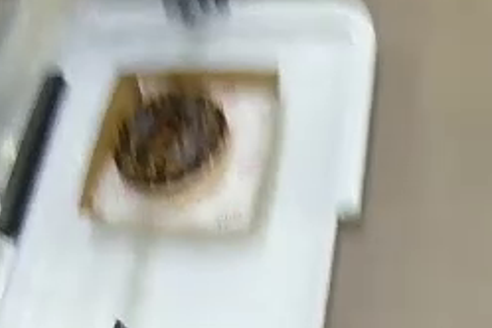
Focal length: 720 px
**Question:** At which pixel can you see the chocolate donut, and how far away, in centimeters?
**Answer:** 166,137, 54.0 centimeters

